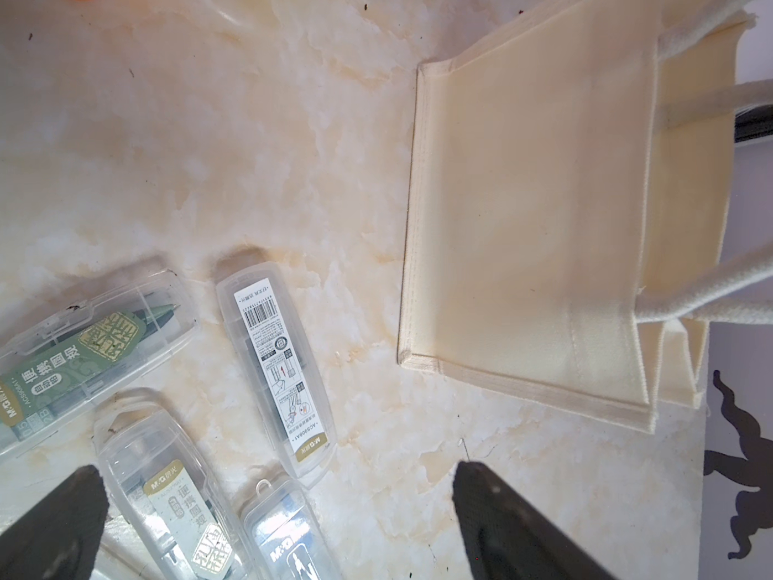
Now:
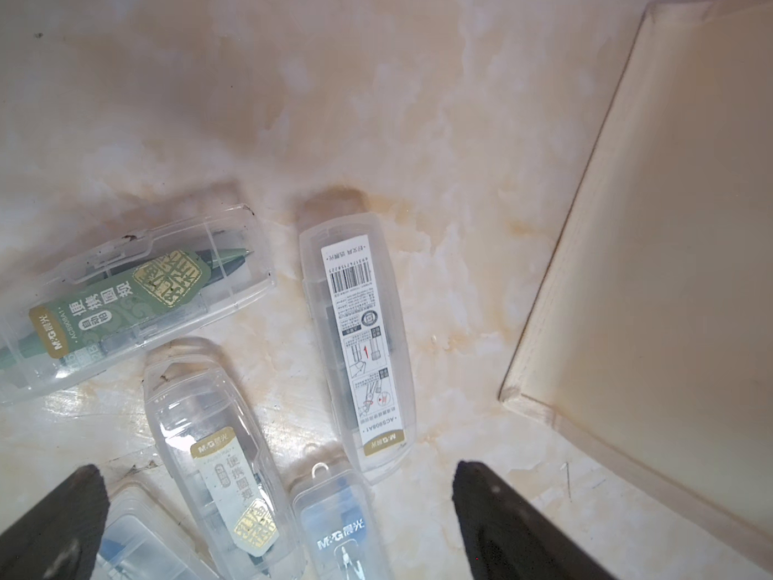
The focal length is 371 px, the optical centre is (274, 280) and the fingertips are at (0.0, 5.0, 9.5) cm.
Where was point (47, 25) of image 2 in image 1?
out of view
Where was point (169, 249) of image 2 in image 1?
[108, 313]
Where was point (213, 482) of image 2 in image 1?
[168, 515]
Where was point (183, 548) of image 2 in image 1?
out of view
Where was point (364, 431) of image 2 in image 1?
[293, 440]
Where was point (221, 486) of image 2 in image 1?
[176, 518]
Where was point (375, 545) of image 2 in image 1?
[323, 549]
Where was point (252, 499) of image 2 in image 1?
[206, 524]
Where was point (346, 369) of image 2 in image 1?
[270, 389]
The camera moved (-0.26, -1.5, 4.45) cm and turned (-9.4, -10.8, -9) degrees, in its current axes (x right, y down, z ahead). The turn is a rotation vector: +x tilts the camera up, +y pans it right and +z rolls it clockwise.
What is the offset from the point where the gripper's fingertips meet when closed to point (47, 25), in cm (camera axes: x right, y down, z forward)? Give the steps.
Same point in image 1: out of view, so can't triangulate
Estimated depth ≈ 14.8 cm
Right of the camera ≈ -9.1 cm
Down from the camera ≈ -9.5 cm
Offset = (right, down, depth) − fingertips = (-9.1, -9.5, 14.8) − (0.0, 5.0, 9.5) = (-9.1, -14.5, 5.3) cm
Between the fingers? no
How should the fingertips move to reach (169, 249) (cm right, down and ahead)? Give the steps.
Same point in image 1: (108, 313)
Lens distortion: small
Corrected for the turn = (108, 313) rotated by (9.4, 10.8, 9) degrees = (187, 232)
Disparity in x = 187 − 169 = 18 px
Pixels from centre = 187 − 274 = -87 px
Depth = (focal length × move right − pixels from centre × move ahead) ÷ disparity = (371 × (-0.26) − (-87) × 4.45) ÷ 18 = (-96.46 − (-387.15)) ÷ 18 = 290.69 ÷ 18 = 16.1 cm
Right of the camera = (x − centre x) × depth ÷ focal length = (169 − 274) × 16.1 ÷ 371 = -4.6 cm
Down from the camera = (y − centre y) × depth ÷ focal length = (249 − 280) × 16.1 ÷ 371 = -1.3 cm
Offset = (right, down, depth) − fingertips = (-4.6, -1.3, 16.1) − (0.0, 5.0, 9.5) = (-4.6, -6.3, 6.6) cm
Between the fingers? no
